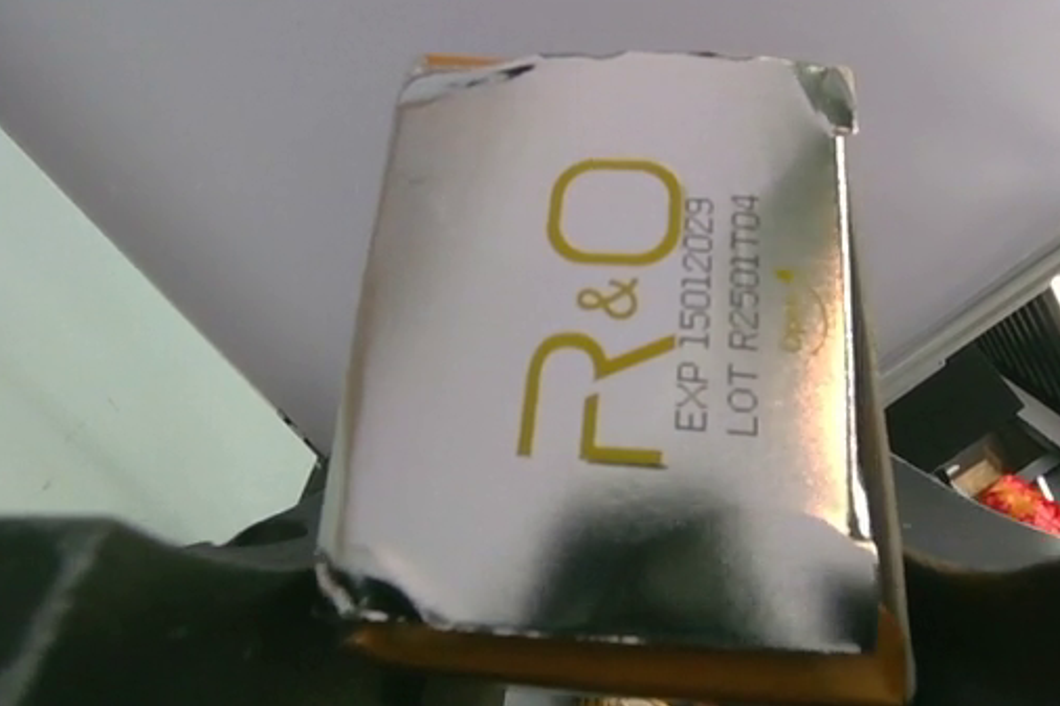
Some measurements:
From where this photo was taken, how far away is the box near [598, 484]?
around 0.059 meters
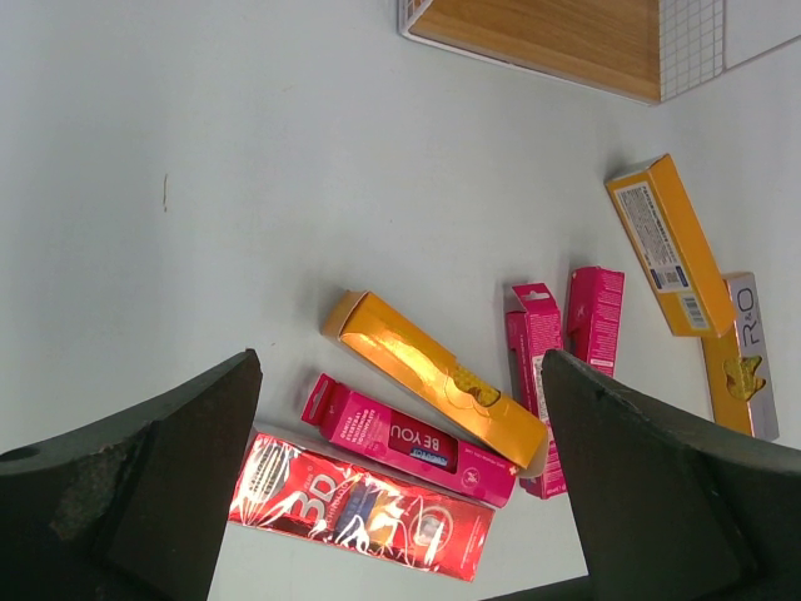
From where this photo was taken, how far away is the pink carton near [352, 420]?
around 0.334 meters
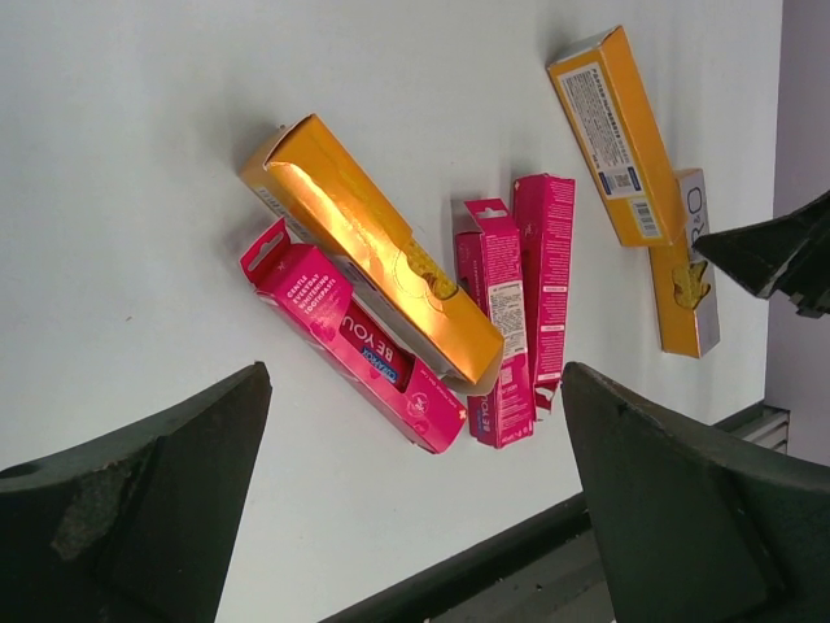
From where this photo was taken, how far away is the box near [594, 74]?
around 0.387 meters
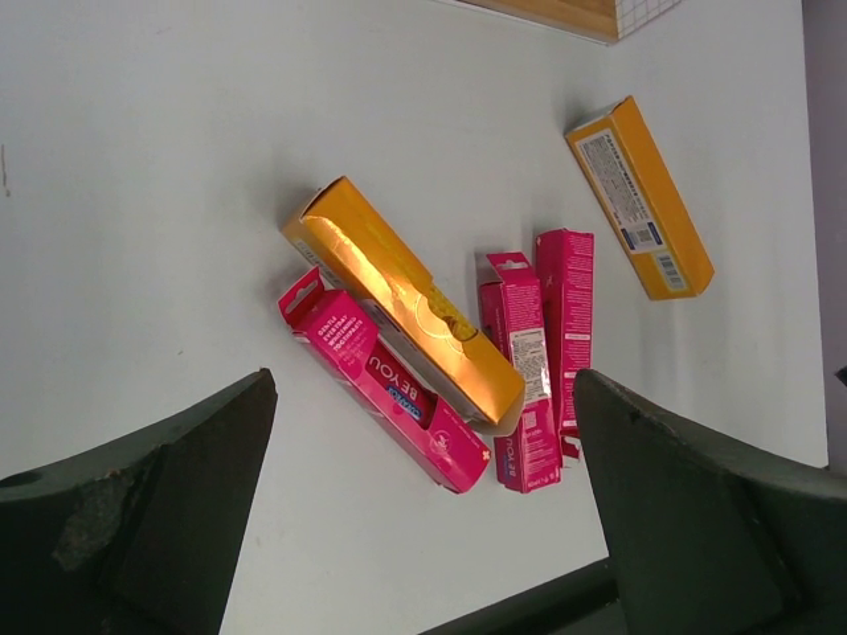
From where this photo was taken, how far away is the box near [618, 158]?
around 0.433 meters
